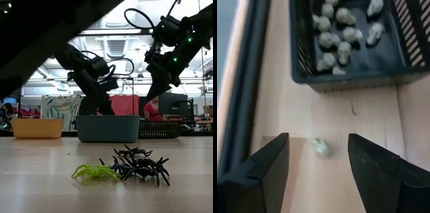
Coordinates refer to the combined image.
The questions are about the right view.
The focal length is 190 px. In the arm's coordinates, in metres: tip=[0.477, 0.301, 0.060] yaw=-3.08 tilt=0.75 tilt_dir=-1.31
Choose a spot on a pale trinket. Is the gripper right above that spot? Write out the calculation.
Pale trinket: at (319, 147)
Where the gripper would land: (326, 155)
Offset right in the image ~ -0.006 m
Offset up in the image ~ 0.006 m
Image right, in the arm's axes = (cos(yaw), sin(yaw)) = (cos(-3.08), sin(-3.08)) = (-0.998, -0.062)
Image up, in the arm's axes = (-sin(yaw), cos(yaw)) = (0.062, -0.998)
Move = offset right * image right + offset up * image up = -0.006 * (-0.998, -0.062) + 0.006 * (0.062, -0.998) = (0.006, -0.006) m
Target = tip + move = (0.477, 0.301) + (0.006, -0.006) = (0.483, 0.295) m
Distance to move = sqrt(0.006**2 + (-0.006)**2) = 0.008 m
Lined up (within 0.02 m)? 0.008 < 0.02, so yes
